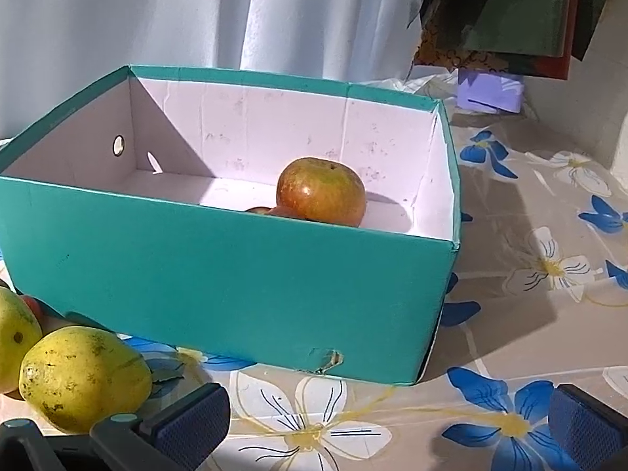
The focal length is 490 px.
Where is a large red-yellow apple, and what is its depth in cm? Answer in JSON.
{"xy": [320, 189], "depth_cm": 35.5}
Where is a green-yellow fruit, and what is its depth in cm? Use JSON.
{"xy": [80, 375], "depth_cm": 19.8}
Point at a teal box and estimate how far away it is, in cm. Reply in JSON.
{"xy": [117, 204], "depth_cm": 21.7}
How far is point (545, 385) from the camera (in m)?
0.311
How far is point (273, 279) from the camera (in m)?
0.242
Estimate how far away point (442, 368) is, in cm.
31.0
